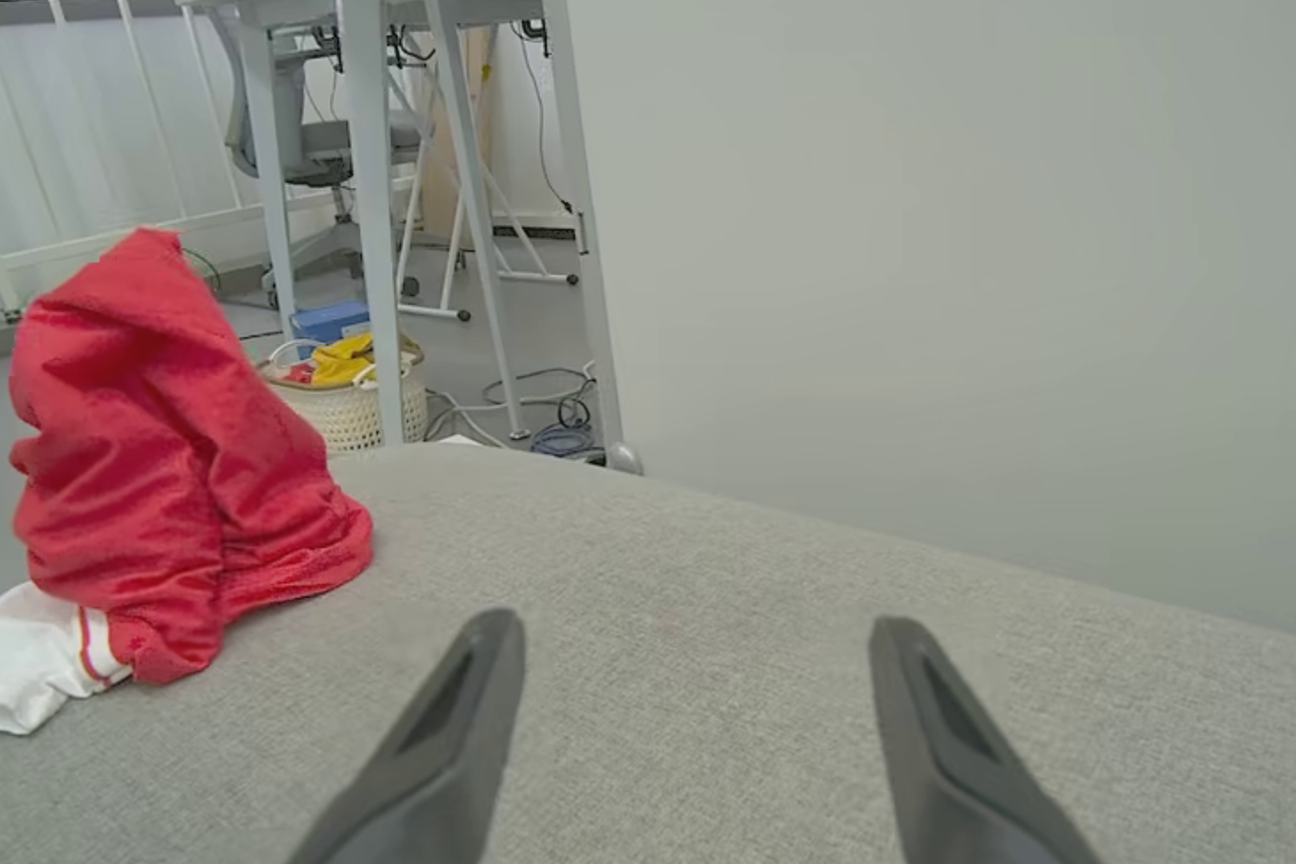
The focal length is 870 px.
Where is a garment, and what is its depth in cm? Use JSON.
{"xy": [153, 456], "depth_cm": 36.0}
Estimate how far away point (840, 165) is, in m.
0.571
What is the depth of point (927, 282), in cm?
56.7
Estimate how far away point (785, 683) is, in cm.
30.2
